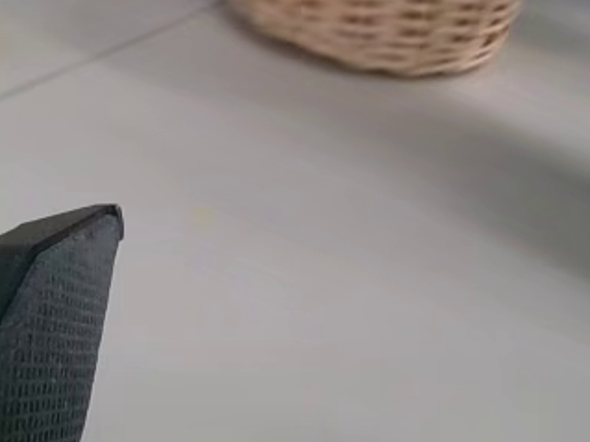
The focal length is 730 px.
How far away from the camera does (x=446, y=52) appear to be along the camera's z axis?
17.60 inches

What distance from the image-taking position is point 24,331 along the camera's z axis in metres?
0.072

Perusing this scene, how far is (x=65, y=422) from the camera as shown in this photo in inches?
3.22

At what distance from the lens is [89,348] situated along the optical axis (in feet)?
0.301

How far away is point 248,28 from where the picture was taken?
485 millimetres

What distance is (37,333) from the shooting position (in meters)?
0.075
